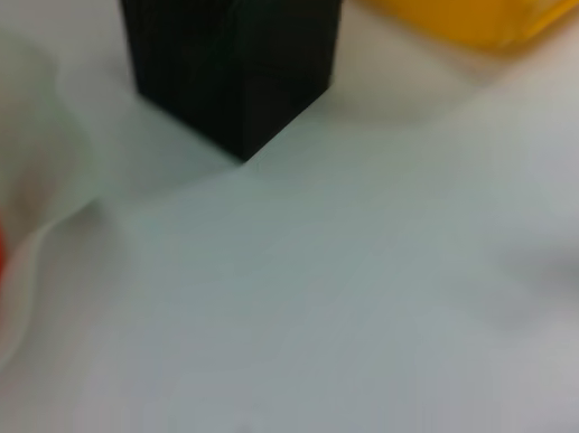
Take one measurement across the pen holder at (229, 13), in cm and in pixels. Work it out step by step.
True size ≈ 9.5 cm
Edges: (125, 29), (337, 29)
Apparent size = 337 - 125 = 212 px
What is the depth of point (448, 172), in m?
0.310
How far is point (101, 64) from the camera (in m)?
0.359
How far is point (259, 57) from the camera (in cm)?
27.2
